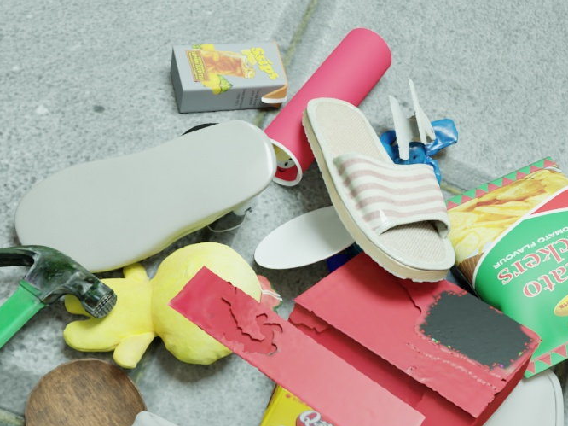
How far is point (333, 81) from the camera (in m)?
0.906
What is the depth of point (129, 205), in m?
0.770
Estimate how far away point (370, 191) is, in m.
0.779
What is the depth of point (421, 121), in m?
0.895
